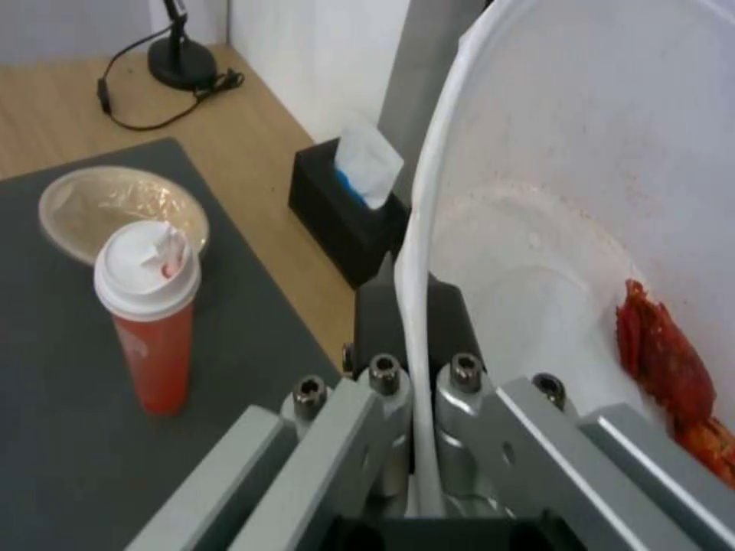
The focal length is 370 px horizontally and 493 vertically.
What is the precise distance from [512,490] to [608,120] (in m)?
0.166

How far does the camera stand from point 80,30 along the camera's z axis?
43.31 inches

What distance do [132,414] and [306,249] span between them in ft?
1.116

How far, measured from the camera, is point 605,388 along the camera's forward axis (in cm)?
18.4

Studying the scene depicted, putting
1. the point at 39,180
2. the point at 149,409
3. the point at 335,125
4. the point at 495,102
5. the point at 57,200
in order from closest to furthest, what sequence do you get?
the point at 495,102, the point at 149,409, the point at 57,200, the point at 39,180, the point at 335,125

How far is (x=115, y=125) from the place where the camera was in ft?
2.333

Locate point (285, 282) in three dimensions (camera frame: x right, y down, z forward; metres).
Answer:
(-0.146, 0.009, 0.641)

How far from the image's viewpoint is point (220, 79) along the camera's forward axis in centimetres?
88.4

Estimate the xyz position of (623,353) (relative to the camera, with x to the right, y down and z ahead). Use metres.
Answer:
(0.130, 0.030, 0.189)

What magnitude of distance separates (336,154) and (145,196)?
323 mm

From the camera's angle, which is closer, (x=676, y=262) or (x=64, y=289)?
(x=676, y=262)

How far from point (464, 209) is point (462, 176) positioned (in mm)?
13

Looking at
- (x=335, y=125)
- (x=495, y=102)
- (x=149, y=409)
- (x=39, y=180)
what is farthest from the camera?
(x=335, y=125)

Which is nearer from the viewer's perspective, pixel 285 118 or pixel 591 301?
pixel 591 301

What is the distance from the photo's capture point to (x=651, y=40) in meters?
0.165

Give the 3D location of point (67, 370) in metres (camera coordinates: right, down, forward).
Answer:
(-0.380, 0.091, 0.461)

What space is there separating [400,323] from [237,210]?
644 millimetres

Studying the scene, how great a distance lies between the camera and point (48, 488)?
0.396 meters

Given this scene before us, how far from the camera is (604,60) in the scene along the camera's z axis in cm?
17.2

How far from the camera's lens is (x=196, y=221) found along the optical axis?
0.562 m

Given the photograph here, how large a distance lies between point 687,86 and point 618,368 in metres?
0.104

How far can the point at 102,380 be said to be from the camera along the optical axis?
468 mm

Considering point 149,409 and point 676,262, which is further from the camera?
point 149,409
